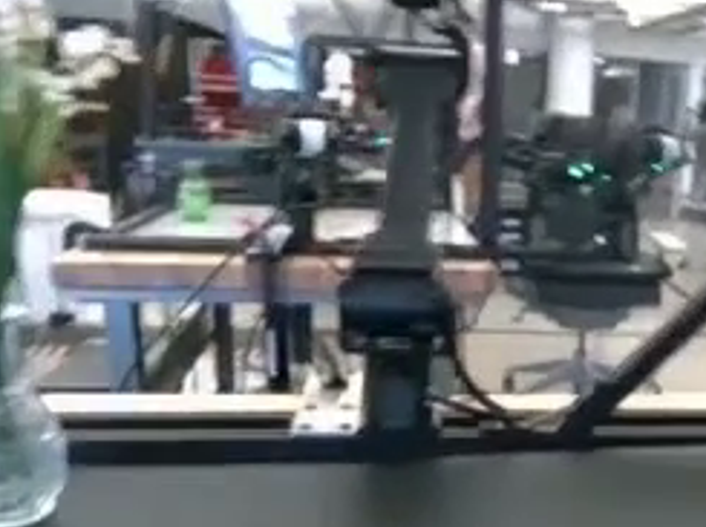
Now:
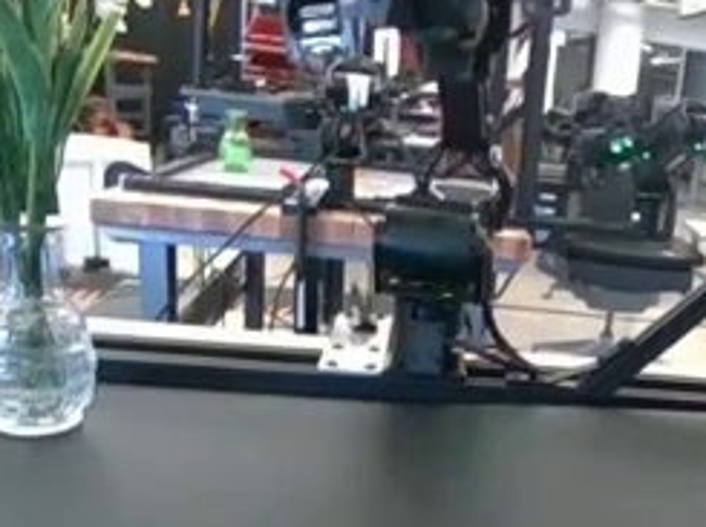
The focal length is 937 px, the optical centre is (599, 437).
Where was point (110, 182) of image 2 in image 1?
[70, 243]
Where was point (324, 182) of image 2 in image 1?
[286, 228]
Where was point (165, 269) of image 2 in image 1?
[131, 326]
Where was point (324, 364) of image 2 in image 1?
[297, 427]
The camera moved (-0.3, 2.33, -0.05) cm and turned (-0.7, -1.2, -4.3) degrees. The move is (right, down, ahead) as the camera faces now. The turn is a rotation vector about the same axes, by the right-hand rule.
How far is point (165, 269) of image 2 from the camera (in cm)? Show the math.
Match in image 1: (131, 326)
Lens distortion: small
Corrected for the turn = (131, 326) rotated by (0.7, 1.2, 4.3) degrees = (164, 282)
Parallax in y = 282 − 269 = 13 px
Pixels from centre = 282 − 437 = -155 px
Depth = (focal length × move down − pixels from centre × move ahead) ÷ parallax = (937 × 2.33 − (-155) × (-0.05)) ÷ 13 = (2183.21 − 7.75) ÷ 13 = 2175.46 ÷ 13 = 167.3 cm
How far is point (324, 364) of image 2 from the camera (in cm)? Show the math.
Match in image 1: (297, 427)
Lens distortion: small
Corrected for the turn = (297, 427) rotated by (0.7, 1.2, 4.3) degrees = (320, 394)
Parallax in y = 394 − 364 = 30 px
Pixels from centre = 394 − 437 = -43 px
Depth = (focal length × move down − pixels from centre × move ahead) ÷ parallax = (937 × 2.33 − (-43) × (-0.05)) ÷ 30 = (2183.21 − 2.15) ÷ 30 = 2181.06 ÷ 30 = 72.7 cm
